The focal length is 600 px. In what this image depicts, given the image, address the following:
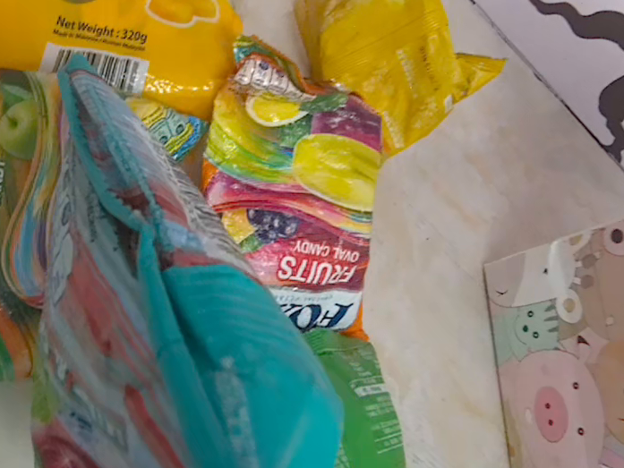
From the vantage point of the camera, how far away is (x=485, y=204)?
492 mm

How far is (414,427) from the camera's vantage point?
0.371 metres

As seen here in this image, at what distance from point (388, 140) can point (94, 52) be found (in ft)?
0.600

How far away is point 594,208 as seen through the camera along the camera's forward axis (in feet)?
1.958

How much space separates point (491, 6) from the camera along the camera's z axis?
2.057ft

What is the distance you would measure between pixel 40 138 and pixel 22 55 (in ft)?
0.155

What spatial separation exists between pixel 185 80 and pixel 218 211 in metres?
0.056

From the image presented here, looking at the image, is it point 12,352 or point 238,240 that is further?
point 238,240

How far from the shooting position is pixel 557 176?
576mm

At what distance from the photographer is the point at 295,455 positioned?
0.075 m

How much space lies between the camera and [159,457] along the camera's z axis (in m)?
0.073

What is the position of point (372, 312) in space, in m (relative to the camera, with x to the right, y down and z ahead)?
(0.032, 0.043, 0.377)

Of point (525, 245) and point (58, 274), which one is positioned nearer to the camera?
point (58, 274)

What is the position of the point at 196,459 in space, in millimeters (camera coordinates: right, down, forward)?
(-14, 24, 69)

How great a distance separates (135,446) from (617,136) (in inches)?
27.93

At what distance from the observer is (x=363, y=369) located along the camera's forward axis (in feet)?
1.005

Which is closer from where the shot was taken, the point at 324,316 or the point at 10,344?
the point at 10,344

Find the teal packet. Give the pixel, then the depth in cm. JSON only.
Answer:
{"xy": [216, 354], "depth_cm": 7.6}
